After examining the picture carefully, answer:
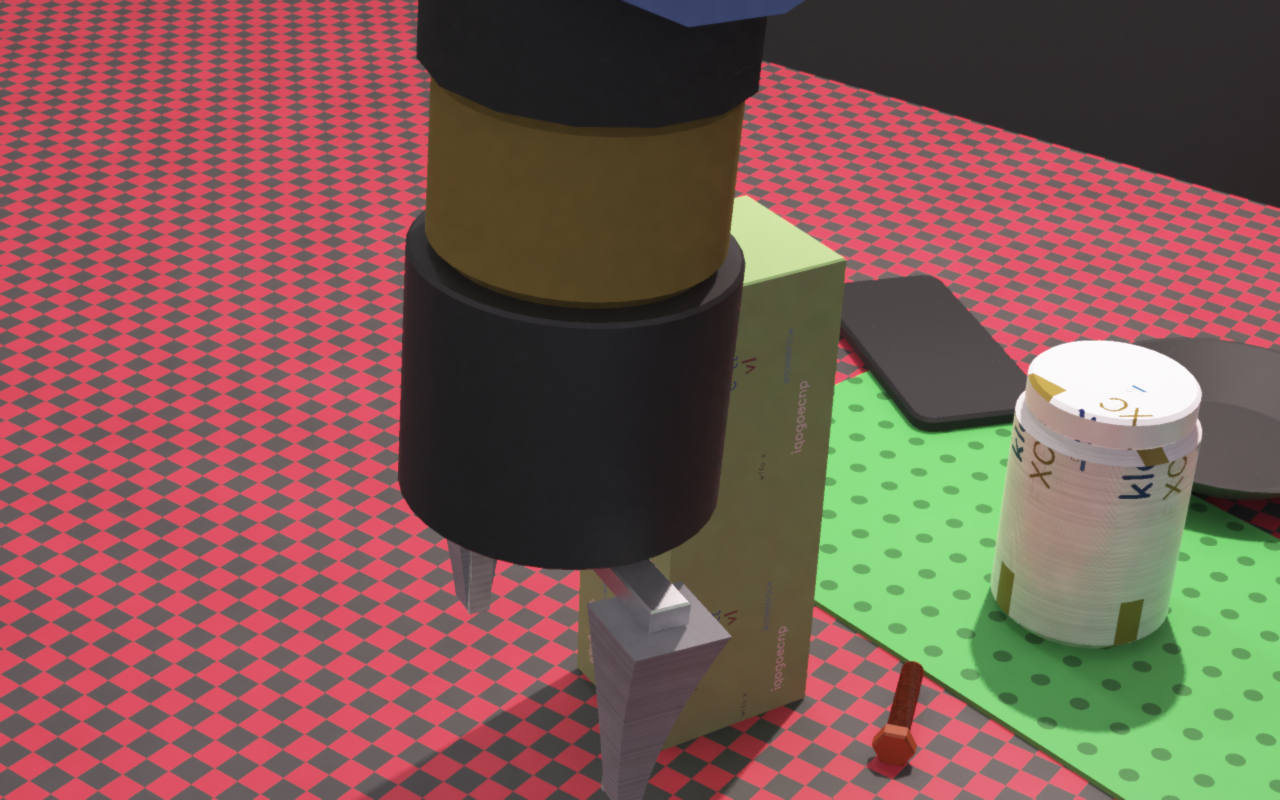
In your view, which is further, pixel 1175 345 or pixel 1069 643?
pixel 1175 345

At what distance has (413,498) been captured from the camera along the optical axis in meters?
0.469

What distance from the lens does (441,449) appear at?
0.454m

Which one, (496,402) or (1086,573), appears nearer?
(496,402)

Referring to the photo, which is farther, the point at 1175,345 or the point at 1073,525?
the point at 1175,345

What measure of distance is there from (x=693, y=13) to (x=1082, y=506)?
56.8cm

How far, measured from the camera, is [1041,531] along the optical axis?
928 millimetres

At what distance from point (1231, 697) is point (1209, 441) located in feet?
0.704

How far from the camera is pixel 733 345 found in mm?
460

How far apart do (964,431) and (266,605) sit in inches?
14.76

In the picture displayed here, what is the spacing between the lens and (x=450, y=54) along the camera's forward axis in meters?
0.415

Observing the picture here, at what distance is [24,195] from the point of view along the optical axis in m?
1.327

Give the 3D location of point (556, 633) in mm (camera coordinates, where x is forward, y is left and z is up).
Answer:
(950, 37, -103)

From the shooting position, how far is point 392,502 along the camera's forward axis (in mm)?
1038

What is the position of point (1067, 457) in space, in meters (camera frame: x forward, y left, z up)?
(0.905, -0.179, -0.024)

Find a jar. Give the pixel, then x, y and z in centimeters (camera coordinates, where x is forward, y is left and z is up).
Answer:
(1096, 493), at (90.6, -19.2, -3.9)

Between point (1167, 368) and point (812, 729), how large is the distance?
0.220 m

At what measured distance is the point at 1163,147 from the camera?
11.395 ft
